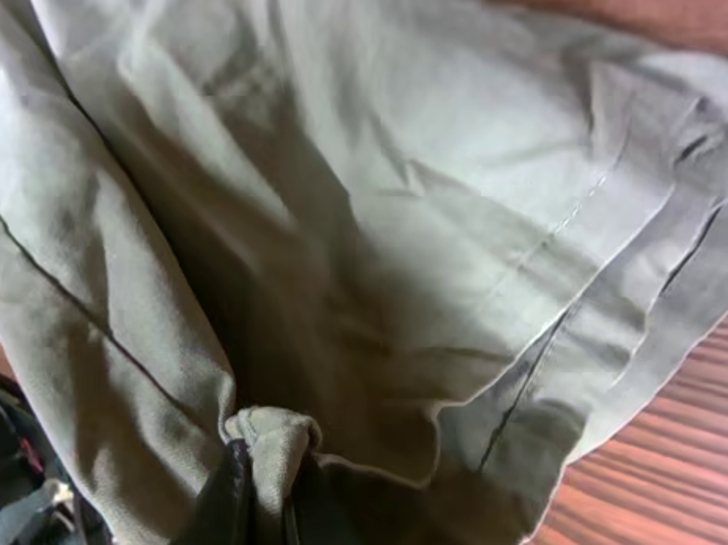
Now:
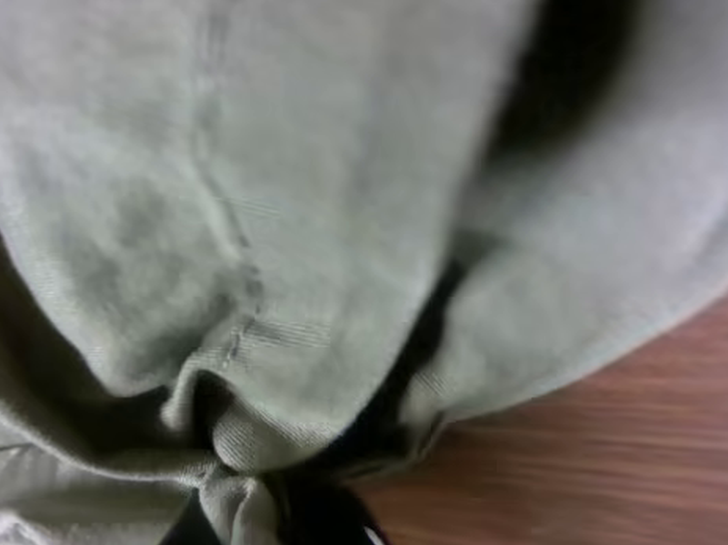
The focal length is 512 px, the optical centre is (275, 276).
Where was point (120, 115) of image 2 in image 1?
out of view
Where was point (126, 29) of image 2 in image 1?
out of view
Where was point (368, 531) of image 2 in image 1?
on the gripper
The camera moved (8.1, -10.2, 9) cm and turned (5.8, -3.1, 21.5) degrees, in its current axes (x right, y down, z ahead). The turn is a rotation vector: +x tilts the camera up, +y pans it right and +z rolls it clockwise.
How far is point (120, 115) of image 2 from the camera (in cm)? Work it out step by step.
Same point in image 1: out of view, so can't triangulate
Estimated depth ≈ 8.7 cm
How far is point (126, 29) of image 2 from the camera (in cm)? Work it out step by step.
Same point in image 1: out of view, so can't triangulate
Estimated depth ≈ 7.9 cm
